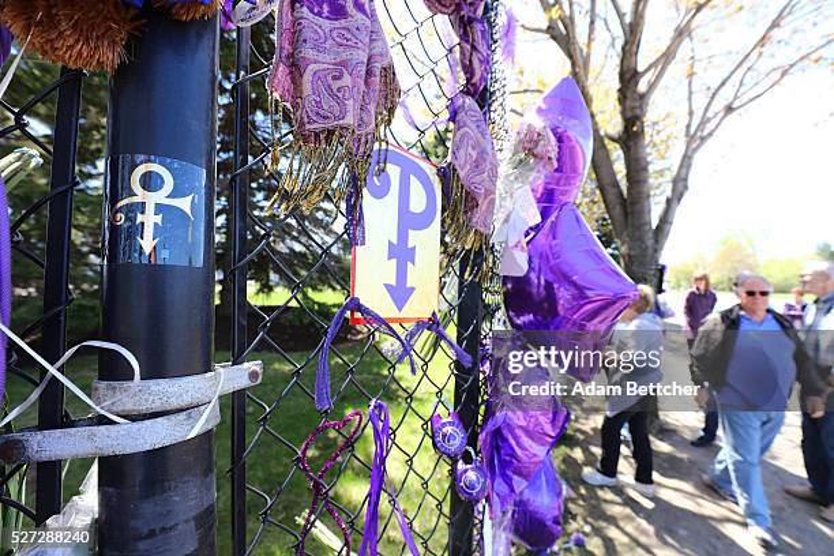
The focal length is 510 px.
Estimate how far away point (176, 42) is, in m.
0.641
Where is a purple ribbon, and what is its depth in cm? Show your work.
Location: (331, 335)
Endpoints: (316, 409), (375, 312)
Apparent size = sqrt((375 - 316)^2 + (409 - 312)^2) = 114 px
True size ≈ 19.7 cm
Distance = focal length * true size / apparent size = 510 * 19.7 / 114 = 88.1 cm
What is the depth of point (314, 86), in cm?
77.4
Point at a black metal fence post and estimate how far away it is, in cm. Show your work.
Location: (56, 281)
Endpoints: (40, 522), (68, 72)
Apparent size = sqrt((68 - 40)^2 + (522 - 72)^2) = 451 px
True size ≈ 60.0 cm
Distance = focal length * true size / apparent size = 510 * 60.0 / 451 = 67.8 cm
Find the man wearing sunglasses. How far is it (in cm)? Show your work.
Location: (751, 393)
Endpoints: (751, 273), (751, 534)
Apparent size = 534 - 273 = 261 px
True size ≈ 160.4 cm
Distance = focal length * true size / apparent size = 510 * 160.4 / 261 = 313.4 cm
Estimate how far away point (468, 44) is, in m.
1.323
